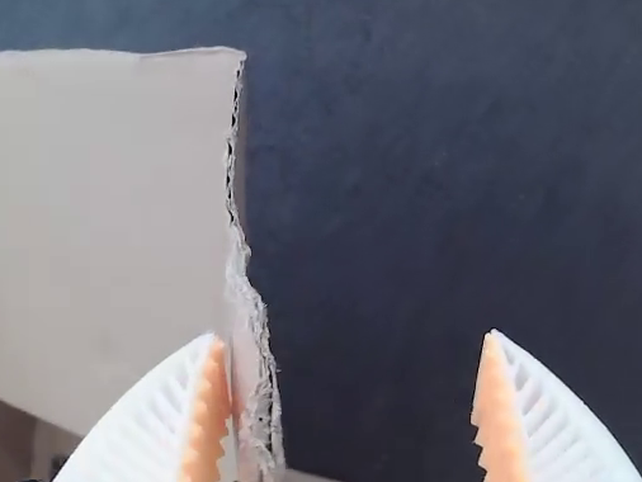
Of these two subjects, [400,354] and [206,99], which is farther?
[400,354]

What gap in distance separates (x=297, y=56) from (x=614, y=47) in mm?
156

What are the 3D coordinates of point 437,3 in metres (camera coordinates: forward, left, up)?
(0.322, -0.056, 0.117)

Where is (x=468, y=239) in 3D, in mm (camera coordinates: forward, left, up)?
(286, -61, 1)

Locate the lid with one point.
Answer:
[80,213]

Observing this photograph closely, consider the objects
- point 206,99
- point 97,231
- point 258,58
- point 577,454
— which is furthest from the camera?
point 258,58

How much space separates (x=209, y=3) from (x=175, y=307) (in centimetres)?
24.2

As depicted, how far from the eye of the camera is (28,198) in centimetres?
18.8

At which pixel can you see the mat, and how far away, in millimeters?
(499, 112), 297 millimeters

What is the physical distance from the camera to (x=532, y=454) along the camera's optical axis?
0.353ft

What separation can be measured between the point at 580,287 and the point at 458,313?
0.052 m

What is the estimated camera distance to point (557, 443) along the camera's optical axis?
109mm

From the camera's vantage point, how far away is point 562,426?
11.3 centimetres

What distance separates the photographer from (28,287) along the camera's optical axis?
201 mm

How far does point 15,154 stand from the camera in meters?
0.185

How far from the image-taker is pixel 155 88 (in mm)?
157

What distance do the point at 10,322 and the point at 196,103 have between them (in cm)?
11.1

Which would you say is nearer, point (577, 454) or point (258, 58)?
point (577, 454)

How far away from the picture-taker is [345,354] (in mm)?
288
